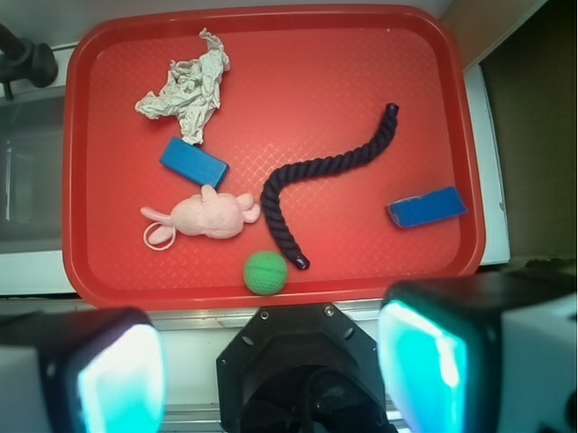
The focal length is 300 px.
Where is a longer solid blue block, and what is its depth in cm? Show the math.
Position in the image: (192, 161)
Opposite edges: (166, 149), (222, 179)
Size in the image = sqrt((222 - 166)^2 + (179 - 149)^2) = 64 px
Physical size ≈ 6.1 cm
Distance = focal length * physical size / size in the image = 300 * 6.1 / 64 = 28.6 cm
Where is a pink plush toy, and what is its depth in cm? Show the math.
Position in the image: (208, 217)
Opposite edges: (146, 218), (260, 208)
Size in the image = sqrt((260 - 146)^2 + (218 - 208)^2) = 114 px
Physical size ≈ 10.2 cm
Distance = focal length * physical size / size in the image = 300 * 10.2 / 114 = 26.8 cm
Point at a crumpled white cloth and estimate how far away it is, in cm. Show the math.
Position in the image: (185, 85)
Opposite edges: (174, 115), (221, 40)
Size in the image = sqrt((221 - 174)^2 + (115 - 40)^2) = 89 px
Physical size ≈ 8.3 cm
Distance = focal length * physical size / size in the image = 300 * 8.3 / 89 = 28.0 cm
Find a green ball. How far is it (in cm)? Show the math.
Position in the image: (265, 272)
Opposite edges: (243, 273), (287, 273)
Size in the image = 287 - 243 = 44 px
Physical size ≈ 3.7 cm
Distance = focal length * physical size / size in the image = 300 * 3.7 / 44 = 25.2 cm
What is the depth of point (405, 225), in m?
0.266
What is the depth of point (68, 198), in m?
0.269
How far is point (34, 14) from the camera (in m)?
0.266
